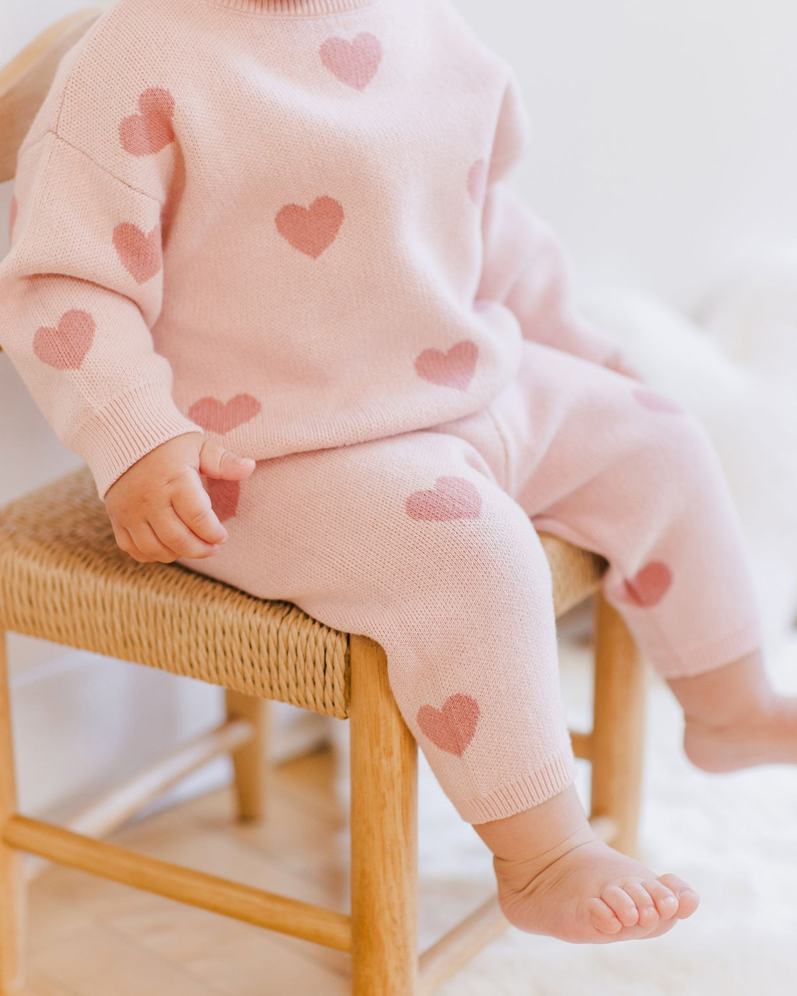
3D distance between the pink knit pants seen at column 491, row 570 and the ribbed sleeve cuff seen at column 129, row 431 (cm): 22.8
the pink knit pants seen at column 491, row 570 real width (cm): 28.4
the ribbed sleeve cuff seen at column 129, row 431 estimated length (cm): 6.3
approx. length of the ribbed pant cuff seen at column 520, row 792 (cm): 7.2
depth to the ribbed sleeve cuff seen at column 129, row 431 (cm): 100.2
